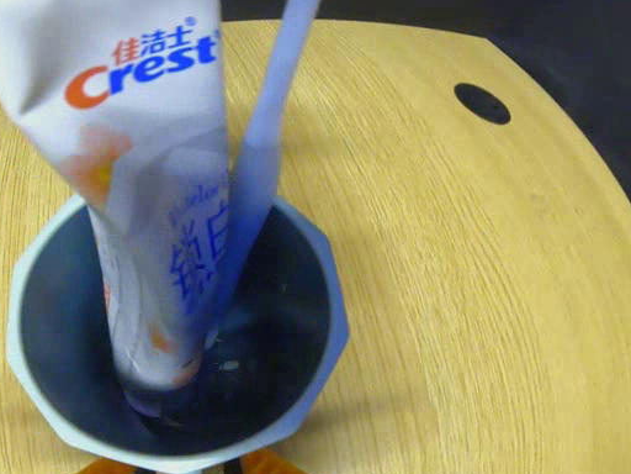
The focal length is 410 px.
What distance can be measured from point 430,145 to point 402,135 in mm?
21

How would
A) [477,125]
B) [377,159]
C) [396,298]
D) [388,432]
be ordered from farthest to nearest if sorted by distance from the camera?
[477,125] → [377,159] → [396,298] → [388,432]

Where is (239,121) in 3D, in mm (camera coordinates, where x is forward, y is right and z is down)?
(227, -41, -79)

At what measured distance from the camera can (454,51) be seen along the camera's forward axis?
34.3 cm

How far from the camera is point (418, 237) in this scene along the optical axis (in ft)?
0.70

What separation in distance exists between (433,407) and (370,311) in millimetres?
63

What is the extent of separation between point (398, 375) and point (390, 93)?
21.4 cm

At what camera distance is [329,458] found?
5.86 inches

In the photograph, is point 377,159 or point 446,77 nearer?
point 377,159

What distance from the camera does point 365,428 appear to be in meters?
0.16

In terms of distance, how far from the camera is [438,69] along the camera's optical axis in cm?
31.2

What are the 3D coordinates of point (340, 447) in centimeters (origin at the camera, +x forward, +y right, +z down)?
(15.2, 1.8, 10.2)

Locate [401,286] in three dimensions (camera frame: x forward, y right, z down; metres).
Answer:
(0.196, 0.044, 0.027)

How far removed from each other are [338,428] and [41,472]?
136mm

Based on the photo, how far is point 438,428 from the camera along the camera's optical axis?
0.546ft

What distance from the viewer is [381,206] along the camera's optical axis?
8.56 inches

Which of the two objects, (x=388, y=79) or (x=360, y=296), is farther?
(x=388, y=79)

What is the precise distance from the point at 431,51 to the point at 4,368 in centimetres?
42.4

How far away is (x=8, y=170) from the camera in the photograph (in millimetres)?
180

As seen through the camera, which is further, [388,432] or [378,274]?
[378,274]

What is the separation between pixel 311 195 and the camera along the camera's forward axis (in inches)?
8.26

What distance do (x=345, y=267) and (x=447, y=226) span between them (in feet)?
0.24

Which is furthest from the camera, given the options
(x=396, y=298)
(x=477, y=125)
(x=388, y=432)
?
(x=477, y=125)
